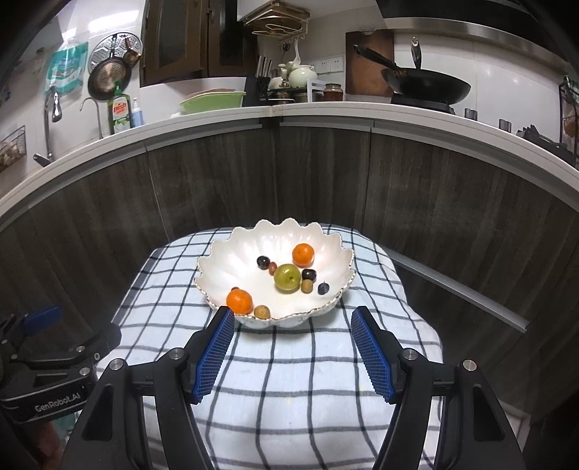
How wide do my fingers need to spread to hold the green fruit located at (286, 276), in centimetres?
4.6 centimeters.
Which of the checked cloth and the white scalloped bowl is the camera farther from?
The white scalloped bowl.
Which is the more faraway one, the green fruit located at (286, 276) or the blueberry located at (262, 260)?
The blueberry.
